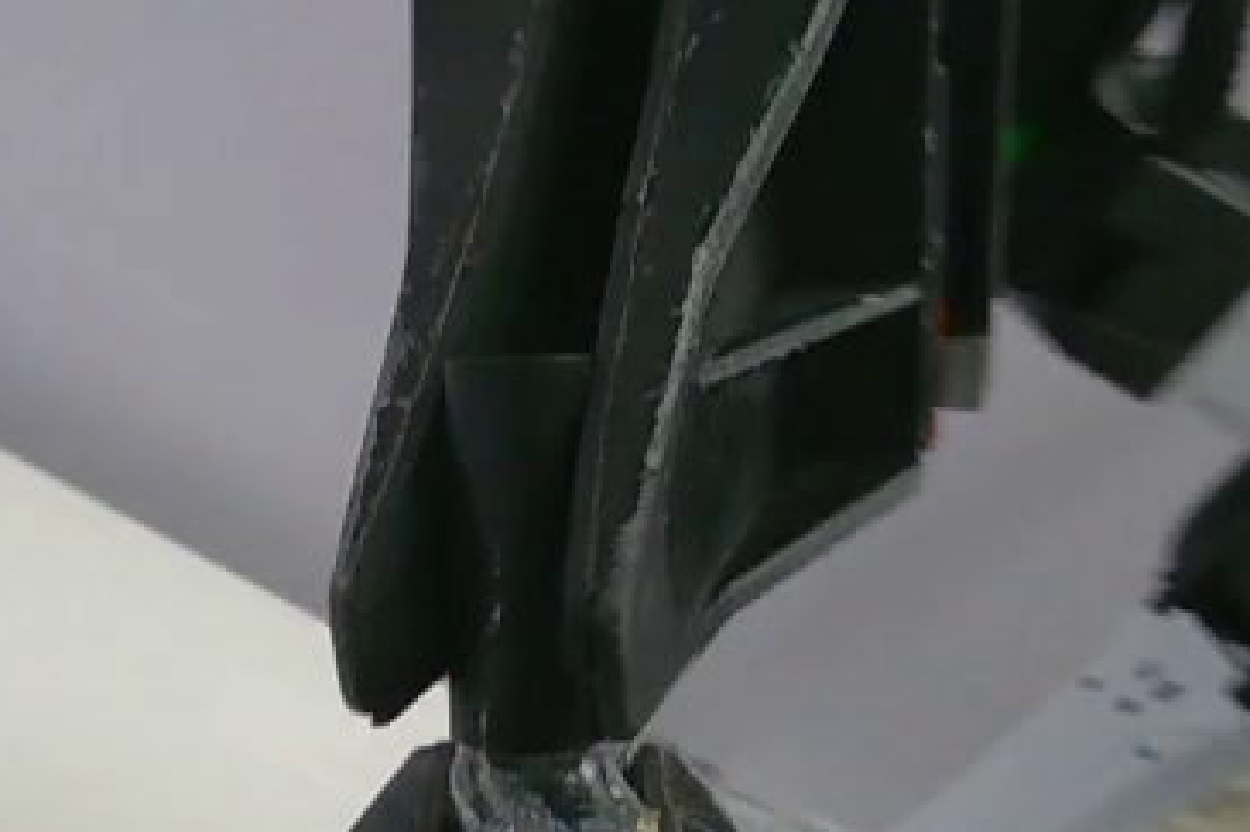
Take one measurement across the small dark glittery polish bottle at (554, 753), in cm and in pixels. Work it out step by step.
True size ≈ 1.6 cm
Endpoints: (453, 753), (628, 753)
Size in the image = 628 - 453 = 175 px
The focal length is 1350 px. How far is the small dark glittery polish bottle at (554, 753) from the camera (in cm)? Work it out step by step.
Distance from the camera = focal length × true size / size in the image = 1350 × 1.6 / 175 = 12.3 cm
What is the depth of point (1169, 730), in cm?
46.6
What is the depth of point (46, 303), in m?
0.759
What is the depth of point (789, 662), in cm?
85.6
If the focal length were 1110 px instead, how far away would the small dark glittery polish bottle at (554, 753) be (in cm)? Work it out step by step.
Distance from the camera = focal length × true size / size in the image = 1110 × 1.6 / 175 = 10.1 cm
